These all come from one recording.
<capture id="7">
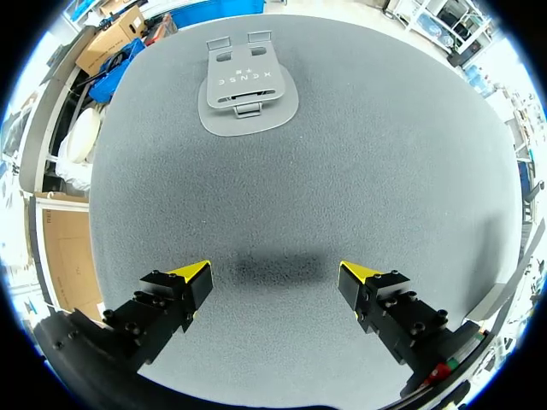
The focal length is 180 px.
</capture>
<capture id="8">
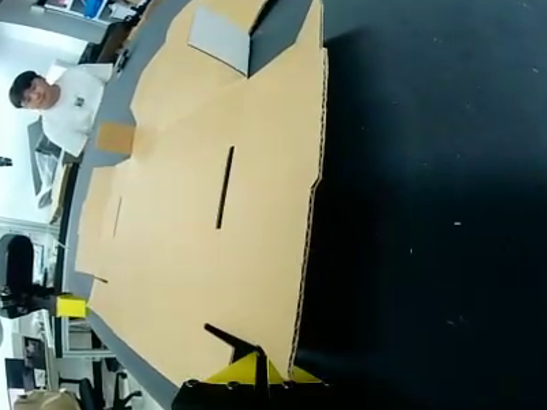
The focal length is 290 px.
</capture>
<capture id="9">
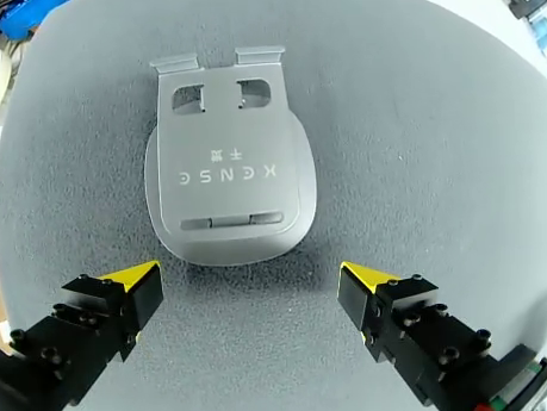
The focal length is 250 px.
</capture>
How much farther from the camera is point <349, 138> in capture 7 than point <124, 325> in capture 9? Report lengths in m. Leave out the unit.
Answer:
0.061
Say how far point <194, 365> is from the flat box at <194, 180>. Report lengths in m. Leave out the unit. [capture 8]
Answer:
0.107
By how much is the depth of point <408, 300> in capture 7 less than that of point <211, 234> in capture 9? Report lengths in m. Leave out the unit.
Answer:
0.047
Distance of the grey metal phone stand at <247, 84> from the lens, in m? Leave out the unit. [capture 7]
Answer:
0.112
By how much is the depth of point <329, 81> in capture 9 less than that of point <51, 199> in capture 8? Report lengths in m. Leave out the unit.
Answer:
2.188
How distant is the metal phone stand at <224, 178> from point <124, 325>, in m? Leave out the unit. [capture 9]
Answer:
0.069
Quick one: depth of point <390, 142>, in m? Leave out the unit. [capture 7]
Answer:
0.128
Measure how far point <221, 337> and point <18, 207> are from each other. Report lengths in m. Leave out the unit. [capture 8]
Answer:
3.253
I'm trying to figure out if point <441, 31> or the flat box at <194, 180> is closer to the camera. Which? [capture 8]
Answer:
point <441, 31>
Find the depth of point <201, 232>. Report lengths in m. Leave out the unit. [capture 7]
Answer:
0.119
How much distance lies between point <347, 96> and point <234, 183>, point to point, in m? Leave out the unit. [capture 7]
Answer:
0.122
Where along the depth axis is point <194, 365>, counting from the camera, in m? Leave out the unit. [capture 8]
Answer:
0.121
